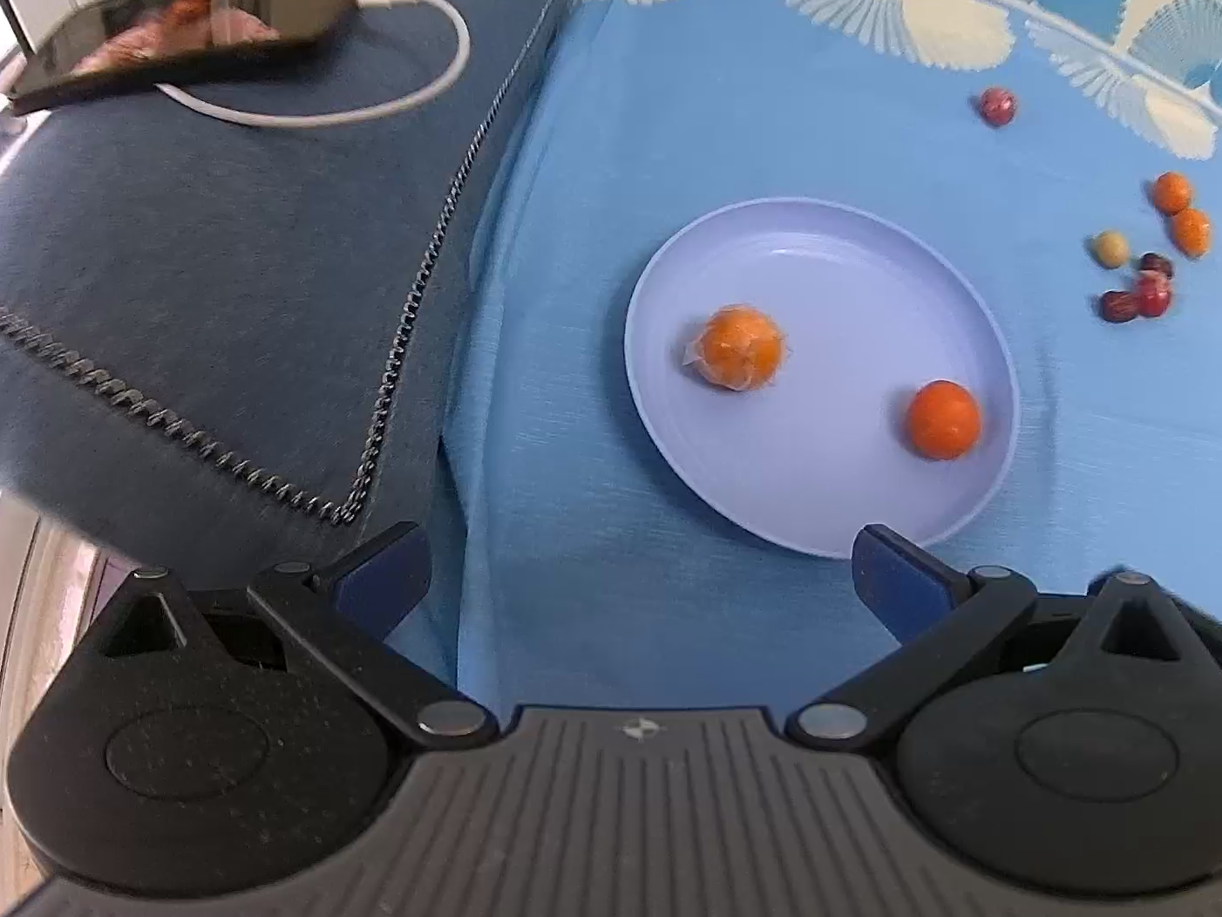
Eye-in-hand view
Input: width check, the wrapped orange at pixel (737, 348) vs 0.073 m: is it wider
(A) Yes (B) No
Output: B
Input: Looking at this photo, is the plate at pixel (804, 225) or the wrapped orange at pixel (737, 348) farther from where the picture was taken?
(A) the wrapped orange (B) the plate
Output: B
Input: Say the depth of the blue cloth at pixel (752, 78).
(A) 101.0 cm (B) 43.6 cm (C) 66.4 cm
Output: B
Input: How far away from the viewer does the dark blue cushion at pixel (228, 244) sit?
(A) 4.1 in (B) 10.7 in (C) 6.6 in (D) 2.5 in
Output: C
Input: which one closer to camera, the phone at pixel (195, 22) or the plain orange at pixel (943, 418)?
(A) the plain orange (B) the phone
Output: B
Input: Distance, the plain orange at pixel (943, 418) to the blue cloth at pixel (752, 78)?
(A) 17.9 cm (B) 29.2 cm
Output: B
